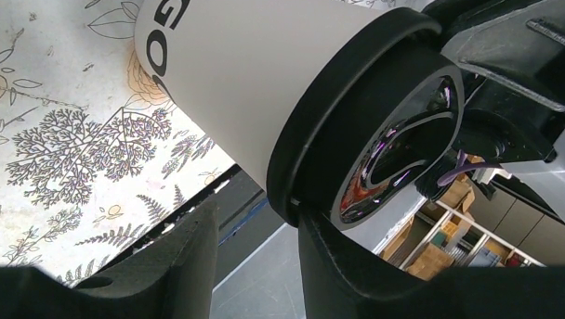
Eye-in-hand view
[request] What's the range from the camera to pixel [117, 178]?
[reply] 8.7 inches from the camera.
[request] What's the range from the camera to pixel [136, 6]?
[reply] 6.9 inches from the camera.
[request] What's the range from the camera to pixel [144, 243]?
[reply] 10.6 inches from the camera.
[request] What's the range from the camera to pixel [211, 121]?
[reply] 6.1 inches from the camera.
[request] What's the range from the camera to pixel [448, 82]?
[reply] 5.4 inches from the camera.
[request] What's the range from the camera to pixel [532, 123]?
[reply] 12.8 inches from the camera.
